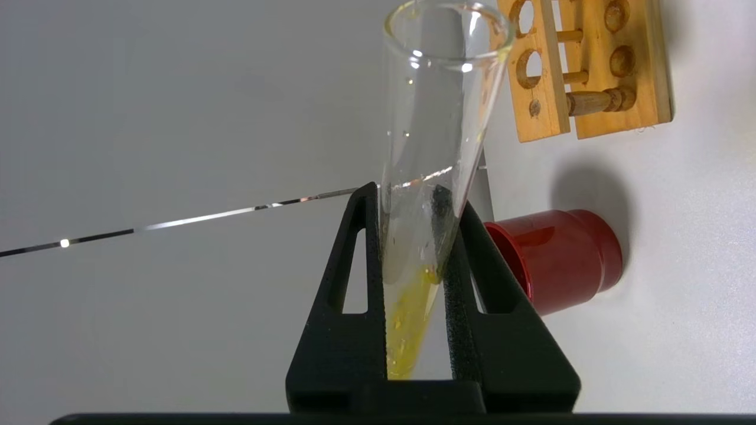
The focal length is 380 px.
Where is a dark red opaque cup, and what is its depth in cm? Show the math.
Location: (557, 245)
Endpoints: (539, 212), (589, 299)
Size in pixels = √((589 − 539)² + (299 − 212)²) = 100 px
True size ≈ 7.4 cm
Distance from the camera = focal length × true size ÷ size in pixels = 380 × 7.4 ÷ 100 = 28.1 cm
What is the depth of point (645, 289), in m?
0.276
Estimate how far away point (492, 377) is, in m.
0.066
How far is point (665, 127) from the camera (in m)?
0.240
